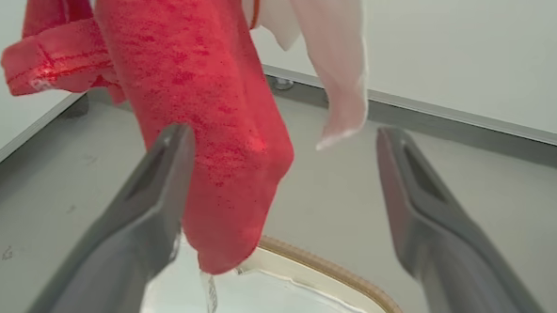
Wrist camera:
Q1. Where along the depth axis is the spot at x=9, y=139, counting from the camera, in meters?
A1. 0.645m

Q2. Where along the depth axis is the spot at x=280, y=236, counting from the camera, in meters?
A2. 0.634m

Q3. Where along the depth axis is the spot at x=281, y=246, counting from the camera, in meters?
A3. 0.452m

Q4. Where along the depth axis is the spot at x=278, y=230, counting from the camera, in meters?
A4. 0.640m

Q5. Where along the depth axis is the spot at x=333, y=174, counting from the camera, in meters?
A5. 0.716m

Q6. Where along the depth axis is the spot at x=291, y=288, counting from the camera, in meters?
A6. 0.465m

